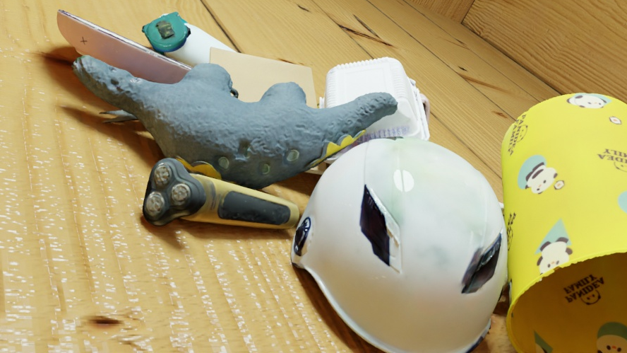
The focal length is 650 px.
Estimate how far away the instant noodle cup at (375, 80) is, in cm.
83.2
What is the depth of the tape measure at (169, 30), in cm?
90.5
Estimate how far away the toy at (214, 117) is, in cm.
71.0
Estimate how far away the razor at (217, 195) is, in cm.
63.8
